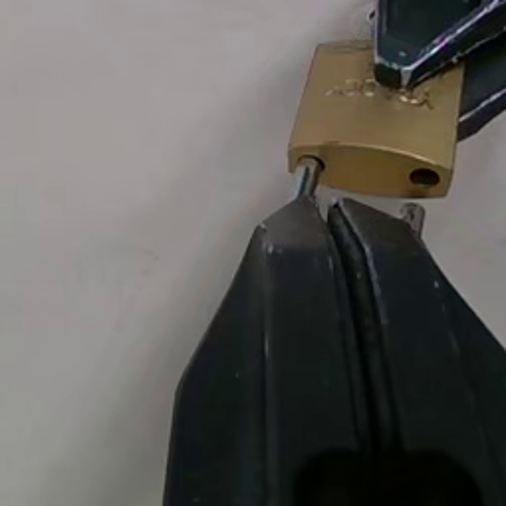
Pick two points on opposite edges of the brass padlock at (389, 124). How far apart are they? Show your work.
Physical span: about 2.3 cm
Opposite edges: (301, 102), (456, 141)
Span in the image = sqrt((456 - 301)^2 + (141 - 102)^2) = 160 px
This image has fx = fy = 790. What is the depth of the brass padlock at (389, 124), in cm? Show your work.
Distance = focal length * physical span / span in the image = 790 * 2.3 / 160 = 11.4 cm
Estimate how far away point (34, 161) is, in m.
0.237
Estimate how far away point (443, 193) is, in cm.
10.7
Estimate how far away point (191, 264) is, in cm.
21.8
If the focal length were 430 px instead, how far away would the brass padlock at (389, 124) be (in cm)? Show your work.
Distance = focal length * physical span / span in the image = 430 * 2.3 / 160 = 6.2 cm
